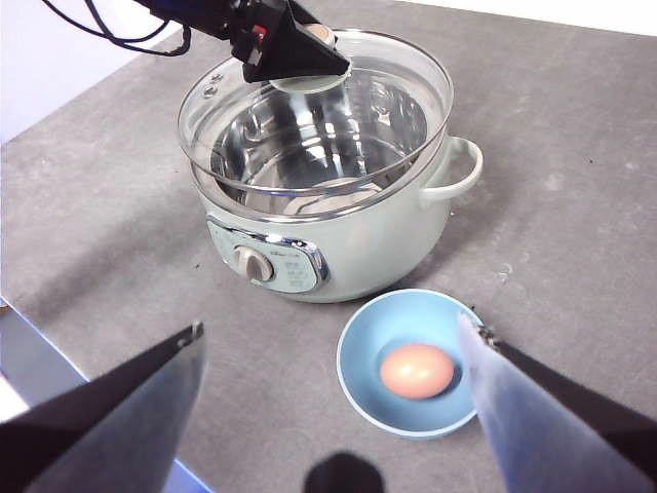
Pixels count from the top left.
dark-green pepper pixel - not visible
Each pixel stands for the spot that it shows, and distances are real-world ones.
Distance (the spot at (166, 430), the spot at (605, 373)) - 0.377 m
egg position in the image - (418, 371)
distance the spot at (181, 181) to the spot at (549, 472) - 0.598 m
